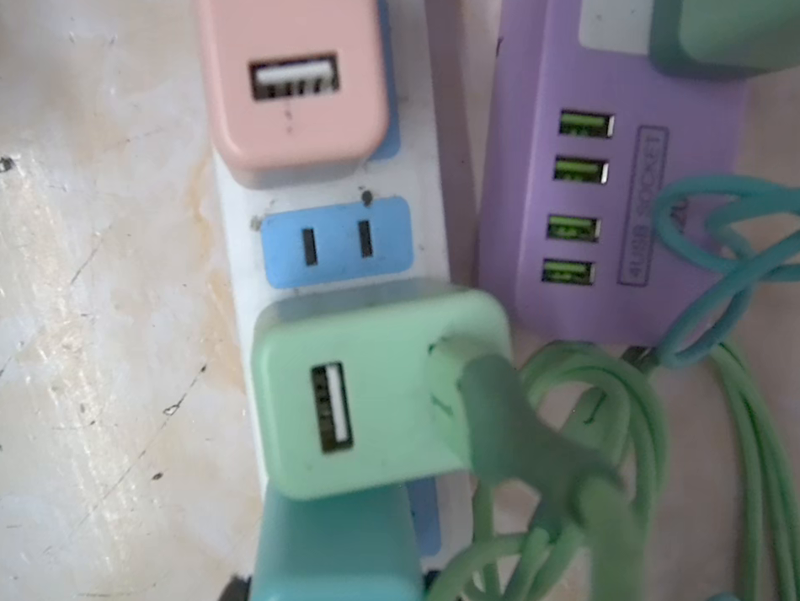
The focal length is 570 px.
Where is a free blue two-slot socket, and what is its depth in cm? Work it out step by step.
Pixel: (337, 245)
Edge pixels: (264, 254), (411, 232)
Size in the image = sqrt((411 - 264)**2 + (254 - 232)**2) = 149 px
Real size ~ 3.3 cm
Depth = focal length * real size / size in the image = 570 * 3.3 / 149 = 12.6 cm
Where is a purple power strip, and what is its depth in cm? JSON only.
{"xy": [522, 195], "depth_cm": 13.0}
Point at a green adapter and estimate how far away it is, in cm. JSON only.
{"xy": [383, 342], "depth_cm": 8.4}
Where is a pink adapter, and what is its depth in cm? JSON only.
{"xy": [286, 1], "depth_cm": 7.5}
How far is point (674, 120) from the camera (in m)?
0.127
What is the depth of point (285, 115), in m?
0.077
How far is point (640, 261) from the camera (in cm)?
13.0
